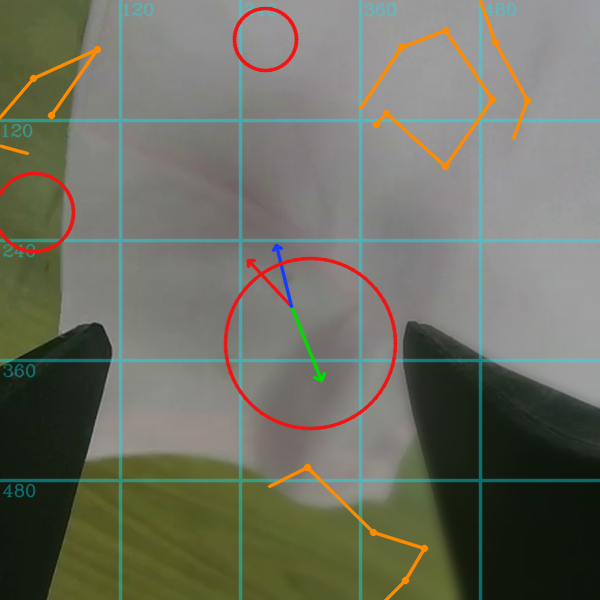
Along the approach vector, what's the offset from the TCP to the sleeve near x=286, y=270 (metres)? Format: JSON {"value_m": 0.051}
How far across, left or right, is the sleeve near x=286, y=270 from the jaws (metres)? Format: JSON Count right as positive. {"right_m": 0.010}
